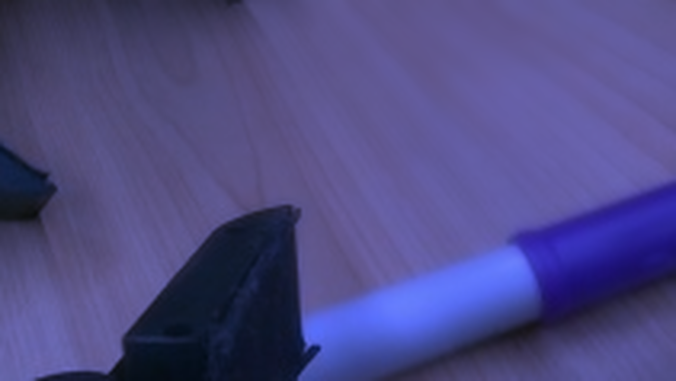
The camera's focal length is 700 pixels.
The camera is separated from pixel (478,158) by 15.4 cm.
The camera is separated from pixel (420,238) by 14.3 cm.
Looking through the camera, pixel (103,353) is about 13.8 cm away.
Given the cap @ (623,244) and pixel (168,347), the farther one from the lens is the cap @ (623,244).
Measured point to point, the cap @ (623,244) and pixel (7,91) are 15.4 cm apart.
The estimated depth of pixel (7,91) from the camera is 18.9 cm.
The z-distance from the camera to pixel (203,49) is 19.0 cm.
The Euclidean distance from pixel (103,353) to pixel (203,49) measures 8.6 cm.
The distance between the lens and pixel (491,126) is 16.0 cm.
